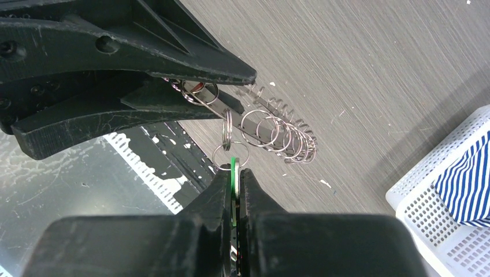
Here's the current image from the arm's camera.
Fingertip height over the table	0.352 meters
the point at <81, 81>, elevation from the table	0.354 meters
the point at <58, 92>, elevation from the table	0.362 meters
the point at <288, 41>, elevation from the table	0.000 meters
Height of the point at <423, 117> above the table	0.000 meters
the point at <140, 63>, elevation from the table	0.370 meters
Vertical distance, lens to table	0.498 meters
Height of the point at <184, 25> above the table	0.337 meters
